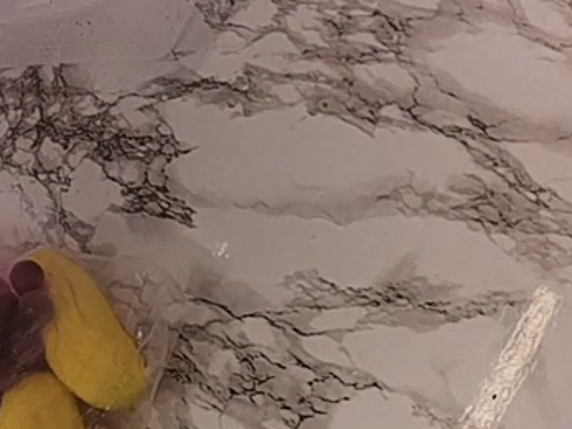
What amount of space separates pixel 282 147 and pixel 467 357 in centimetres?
16.7

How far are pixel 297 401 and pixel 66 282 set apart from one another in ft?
0.47

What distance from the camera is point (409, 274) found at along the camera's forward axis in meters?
0.28

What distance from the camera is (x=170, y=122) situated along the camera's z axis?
39.1 cm

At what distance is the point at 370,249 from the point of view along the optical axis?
297 mm

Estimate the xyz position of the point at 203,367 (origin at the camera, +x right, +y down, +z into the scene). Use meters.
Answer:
(-0.045, 0.084, 0.302)

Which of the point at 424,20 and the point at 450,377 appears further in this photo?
the point at 424,20

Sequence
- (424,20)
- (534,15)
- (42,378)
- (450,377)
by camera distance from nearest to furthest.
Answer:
(450,377) < (42,378) < (534,15) < (424,20)

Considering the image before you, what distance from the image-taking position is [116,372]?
0.28 metres

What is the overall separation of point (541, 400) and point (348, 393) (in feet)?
0.31

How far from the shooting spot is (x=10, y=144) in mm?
456

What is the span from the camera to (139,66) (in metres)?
0.43

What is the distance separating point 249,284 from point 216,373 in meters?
0.05

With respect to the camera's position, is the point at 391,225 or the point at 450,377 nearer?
the point at 450,377

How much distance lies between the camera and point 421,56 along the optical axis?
0.34 meters

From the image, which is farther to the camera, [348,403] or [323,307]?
[323,307]

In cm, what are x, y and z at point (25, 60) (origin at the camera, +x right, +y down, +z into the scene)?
(-23.7, -14.0, 46.8)

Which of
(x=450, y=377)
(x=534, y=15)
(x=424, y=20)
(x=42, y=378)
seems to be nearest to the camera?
(x=450, y=377)

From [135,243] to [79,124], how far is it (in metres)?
0.14

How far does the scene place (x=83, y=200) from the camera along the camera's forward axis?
1.282 feet

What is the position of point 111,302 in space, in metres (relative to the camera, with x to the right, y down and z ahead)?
(-0.109, 0.055, 0.343)

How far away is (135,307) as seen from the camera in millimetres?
334

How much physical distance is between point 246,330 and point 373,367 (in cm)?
7.3
